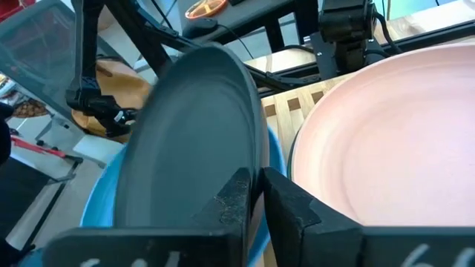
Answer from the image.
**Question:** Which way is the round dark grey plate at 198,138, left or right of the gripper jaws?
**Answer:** I'd say left.

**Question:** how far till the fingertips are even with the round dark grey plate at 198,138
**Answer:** I'd say 7.4cm.

